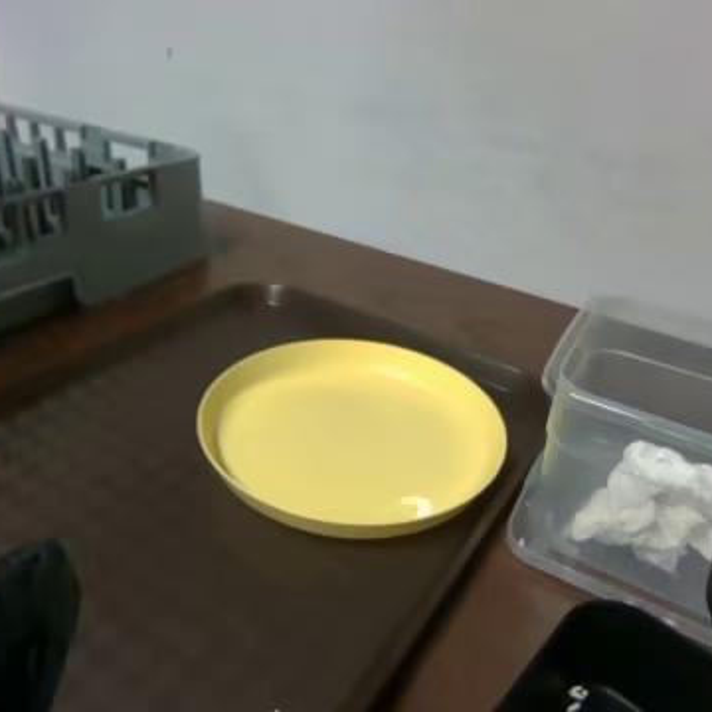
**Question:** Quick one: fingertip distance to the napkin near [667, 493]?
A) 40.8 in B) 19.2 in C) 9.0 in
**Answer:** C)

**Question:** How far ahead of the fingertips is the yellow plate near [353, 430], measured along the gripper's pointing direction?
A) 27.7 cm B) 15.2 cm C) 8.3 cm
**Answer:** A)

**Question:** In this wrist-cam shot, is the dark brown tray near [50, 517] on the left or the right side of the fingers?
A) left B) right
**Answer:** A)

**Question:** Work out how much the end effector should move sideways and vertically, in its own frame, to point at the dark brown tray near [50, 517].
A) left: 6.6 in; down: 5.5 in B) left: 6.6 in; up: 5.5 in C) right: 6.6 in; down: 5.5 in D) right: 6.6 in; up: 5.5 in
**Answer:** A)

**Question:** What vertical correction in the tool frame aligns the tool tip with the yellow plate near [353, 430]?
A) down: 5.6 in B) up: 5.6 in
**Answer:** A)

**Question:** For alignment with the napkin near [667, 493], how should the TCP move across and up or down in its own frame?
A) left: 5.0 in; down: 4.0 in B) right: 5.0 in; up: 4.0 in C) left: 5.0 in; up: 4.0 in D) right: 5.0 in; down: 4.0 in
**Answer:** D)

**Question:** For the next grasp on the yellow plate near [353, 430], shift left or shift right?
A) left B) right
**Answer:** A)

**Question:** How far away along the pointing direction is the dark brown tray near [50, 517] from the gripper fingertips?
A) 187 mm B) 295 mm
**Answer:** A)

